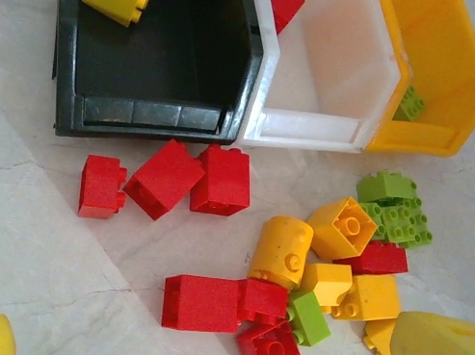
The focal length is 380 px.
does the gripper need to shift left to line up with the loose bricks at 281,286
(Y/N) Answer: N
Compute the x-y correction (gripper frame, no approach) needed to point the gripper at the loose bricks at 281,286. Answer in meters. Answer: right 0.057 and down 0.102
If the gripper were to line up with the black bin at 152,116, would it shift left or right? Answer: left
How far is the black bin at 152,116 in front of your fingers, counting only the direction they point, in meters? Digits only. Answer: 0.168
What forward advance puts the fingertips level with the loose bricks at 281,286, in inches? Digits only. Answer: 5.4
